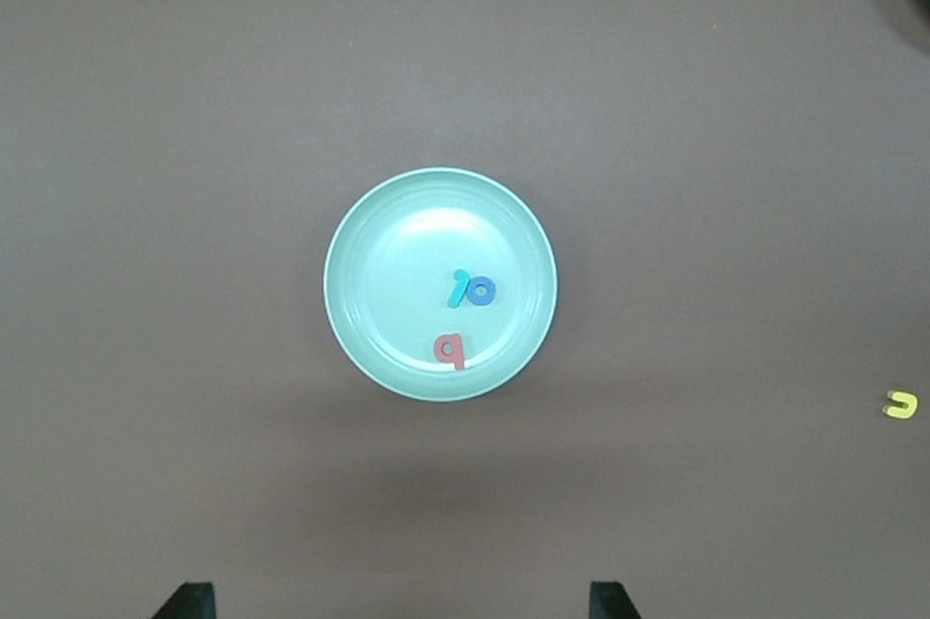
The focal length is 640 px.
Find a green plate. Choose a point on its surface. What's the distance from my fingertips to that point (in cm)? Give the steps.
Where the fingertips would meet: at (405, 595), depth: about 16.4 cm
Green plate: at (442, 267), depth: about 55.3 cm
Forward = object depth - fingertip depth = 55.3 - 16.4 = 38.9 cm
Right of the fingertips: about 0.8 cm
Down from the fingertips: about -14.0 cm
Total distance = sqrt(forward^2 + right^2 + down^2) = sqrt(38.9^2 + 0.8^2 + (-14.0)^2) = 41.4 cm
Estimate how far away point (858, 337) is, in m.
0.560
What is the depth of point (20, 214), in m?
0.561
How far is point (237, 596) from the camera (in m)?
0.621
